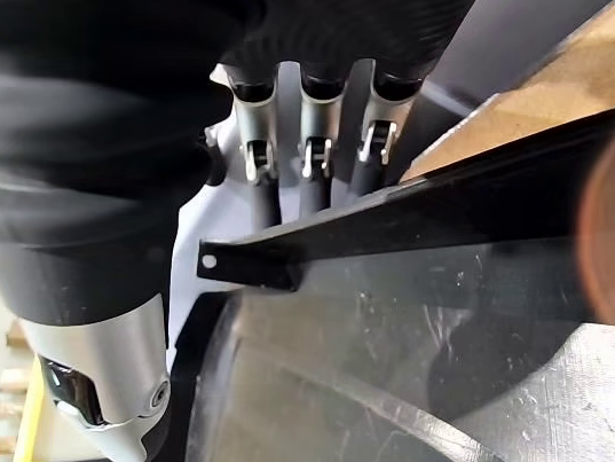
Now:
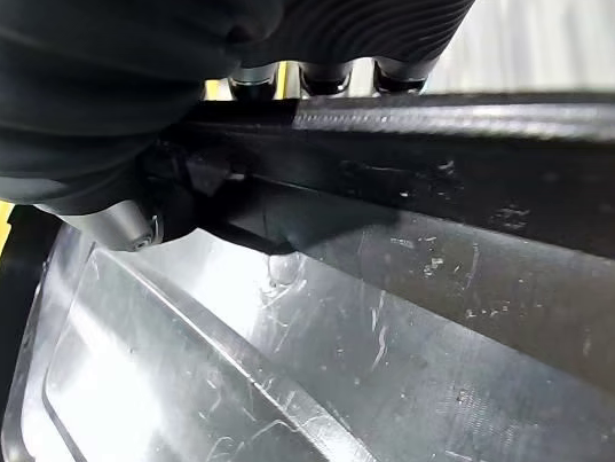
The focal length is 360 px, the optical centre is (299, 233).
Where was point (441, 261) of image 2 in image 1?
moved
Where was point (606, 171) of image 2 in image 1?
on the gripper
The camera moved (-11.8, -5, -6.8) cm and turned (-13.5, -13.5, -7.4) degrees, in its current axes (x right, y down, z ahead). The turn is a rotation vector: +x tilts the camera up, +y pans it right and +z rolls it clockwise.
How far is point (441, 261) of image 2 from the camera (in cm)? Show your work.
In image 1: it moved, so can't triangulate
Estimated depth ≈ 8.2 cm
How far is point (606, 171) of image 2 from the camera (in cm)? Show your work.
In image 1: it moves with the camera, so can't triangulate
Estimated depth ≈ 5.7 cm
